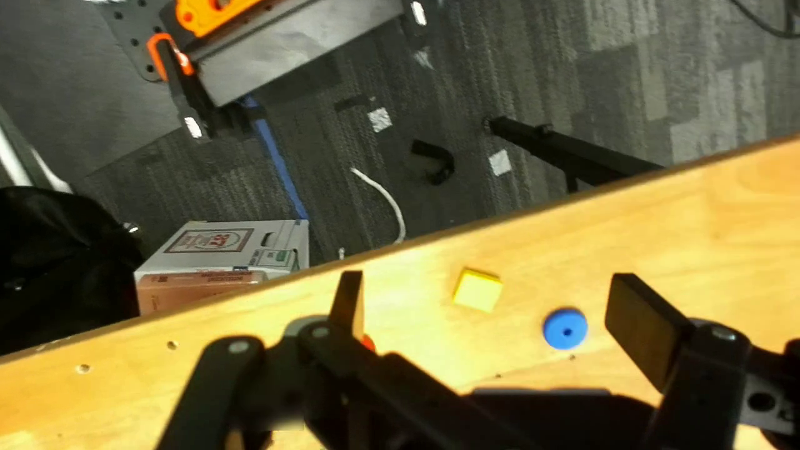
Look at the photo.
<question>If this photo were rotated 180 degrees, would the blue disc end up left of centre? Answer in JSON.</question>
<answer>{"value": "yes"}</answer>
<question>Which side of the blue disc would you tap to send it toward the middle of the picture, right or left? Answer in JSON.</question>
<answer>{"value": "right"}</answer>
